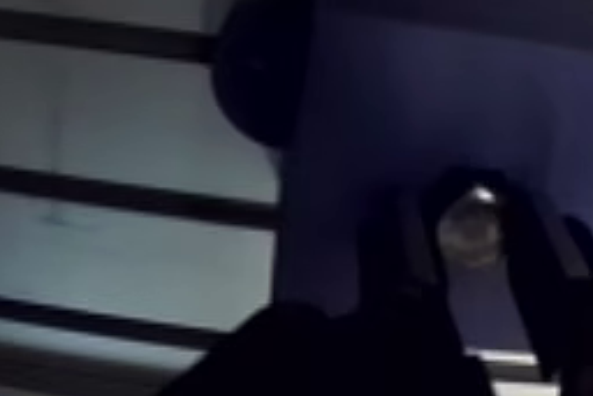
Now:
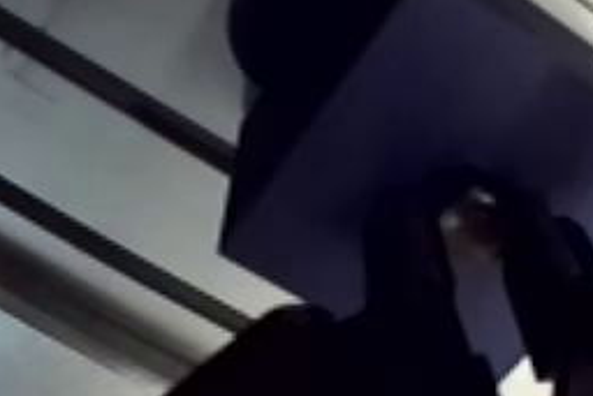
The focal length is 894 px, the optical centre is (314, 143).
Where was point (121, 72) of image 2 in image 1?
[141, 181]
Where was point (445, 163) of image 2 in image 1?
[414, 162]
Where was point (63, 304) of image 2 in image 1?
out of view
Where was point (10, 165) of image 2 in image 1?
[87, 299]
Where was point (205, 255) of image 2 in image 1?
hidden
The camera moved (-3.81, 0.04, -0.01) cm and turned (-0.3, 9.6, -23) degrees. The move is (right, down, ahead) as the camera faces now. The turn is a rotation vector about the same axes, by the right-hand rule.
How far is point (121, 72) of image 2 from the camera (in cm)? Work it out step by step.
Same point in image 1: (141, 181)
Lens distortion: small
With the camera's turn undone = (141, 181) rotated by (0.3, -9.6, 23) degrees = (-17, 73)
Disparity in x = -17 − 121 = -138 px
Pixels from centre = -17 − 314 = -331 px
Depth = (focal length × move right − pixels from centre × move ahead) / disparity = (894 × (-3.81) − (-331) × (-0.01)) / (-138) = (-3406.14 − 3.31) / (-138) = -3409.45 / (-138) = 24.7 cm
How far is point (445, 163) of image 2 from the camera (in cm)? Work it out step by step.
Same point in image 1: (414, 162)
Lens distortion: small
With the camera's turn undone = (414, 162) rotated by (0.3, -9.6, 23) degrees = (253, 165)
Disparity in x = 253 − 445 = -192 px
Pixels from centre = 253 − 314 = -61 px
Depth = (focal length × move right − pixels from centre × move ahead) / disparity = (894 × (-3.81) − (-61) × (-0.01)) / (-192) = (-3406.14 − 0.61) / (-192) = -3406.75 / (-192) = 17.7 cm
